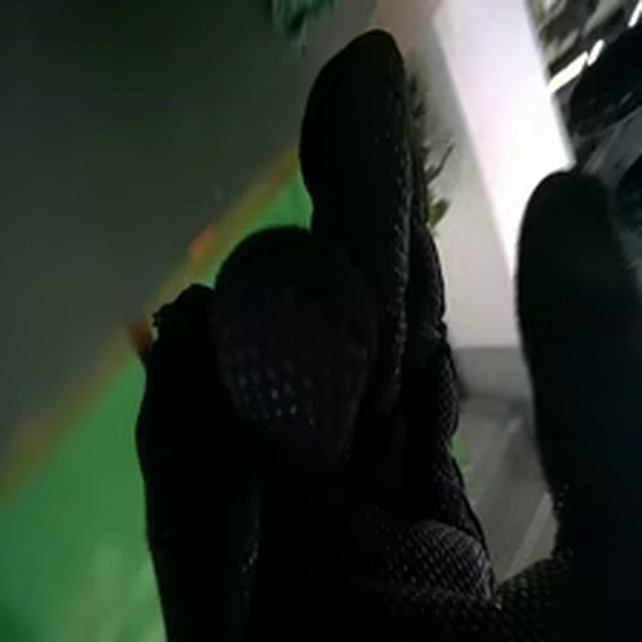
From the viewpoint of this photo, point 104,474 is 1142 millimetres away.
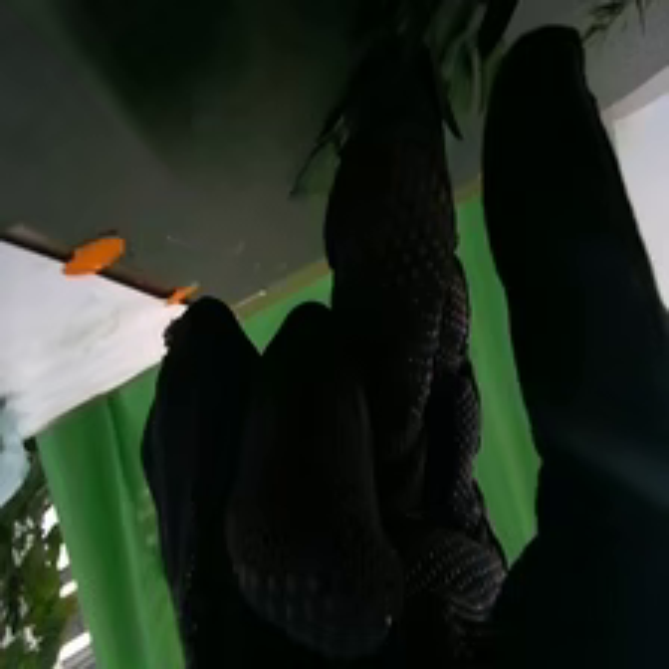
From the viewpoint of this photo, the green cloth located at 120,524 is 1286 millimetres away.
